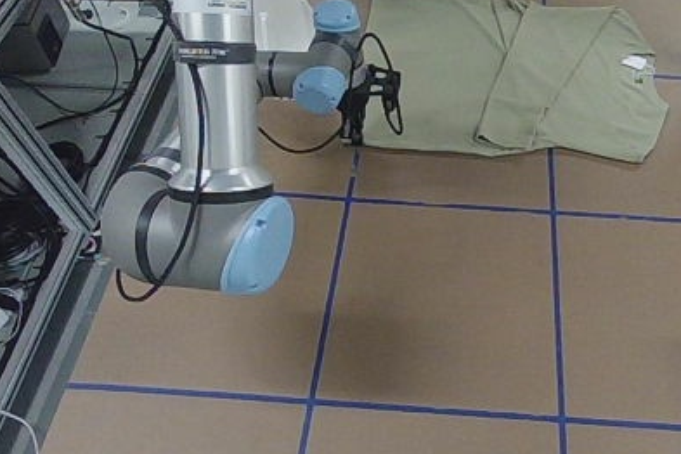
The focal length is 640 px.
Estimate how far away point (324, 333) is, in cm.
108.7
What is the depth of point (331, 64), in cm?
101.6
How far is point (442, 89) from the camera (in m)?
1.434
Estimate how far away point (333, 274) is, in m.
1.155
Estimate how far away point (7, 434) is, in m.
1.808
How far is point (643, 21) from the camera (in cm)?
157.2
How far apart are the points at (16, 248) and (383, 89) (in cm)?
147.1
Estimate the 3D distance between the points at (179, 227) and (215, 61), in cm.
18.6
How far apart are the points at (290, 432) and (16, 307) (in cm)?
131.4
